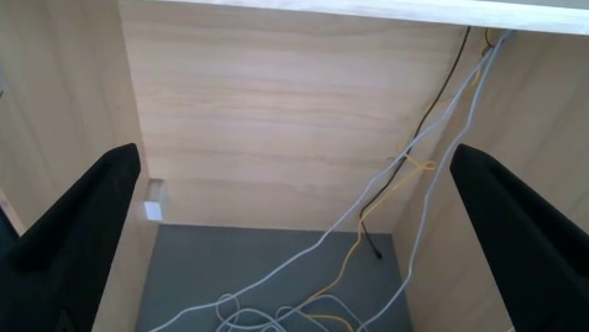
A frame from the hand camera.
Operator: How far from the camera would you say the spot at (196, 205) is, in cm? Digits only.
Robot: 118.0
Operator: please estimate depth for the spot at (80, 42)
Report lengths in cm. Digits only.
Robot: 61.3
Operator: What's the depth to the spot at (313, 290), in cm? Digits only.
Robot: 116.4
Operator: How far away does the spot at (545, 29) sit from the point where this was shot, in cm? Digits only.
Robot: 31.1
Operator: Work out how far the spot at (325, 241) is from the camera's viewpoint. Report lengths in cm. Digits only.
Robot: 126.8
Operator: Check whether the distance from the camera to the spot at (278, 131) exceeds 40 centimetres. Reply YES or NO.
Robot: YES
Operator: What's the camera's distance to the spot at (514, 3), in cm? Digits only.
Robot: 29.5
